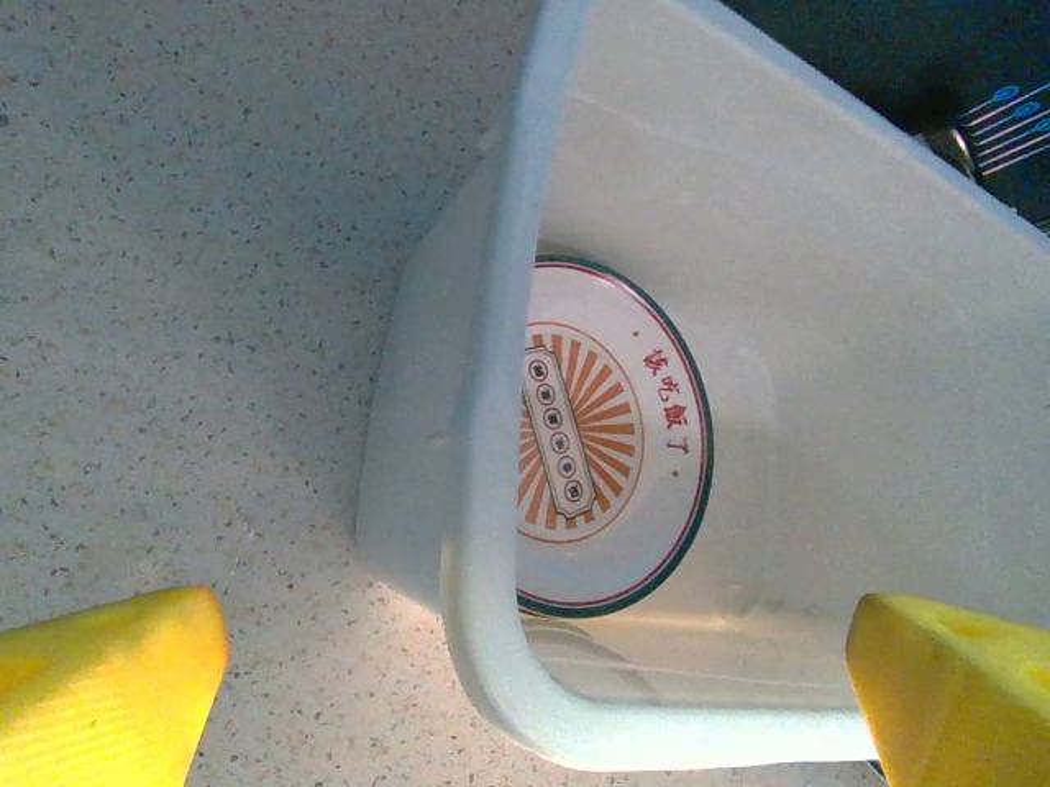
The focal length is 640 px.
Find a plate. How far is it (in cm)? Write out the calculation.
Position in the image: (617, 443)
Opposite edges: (609, 611), (623, 276)
Apparent size = sqrt((623 - 609)^2 + (611 - 276)^2) = 335 px
Physical size ≈ 17.4 cm
Depth = focal length * physical size / apparent size = 640 * 17.4 / 335 = 33.2 cm
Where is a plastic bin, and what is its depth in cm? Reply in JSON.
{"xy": [855, 295], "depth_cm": 36.2}
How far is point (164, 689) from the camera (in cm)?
8.1
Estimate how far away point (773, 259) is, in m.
0.35
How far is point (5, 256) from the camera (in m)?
0.25
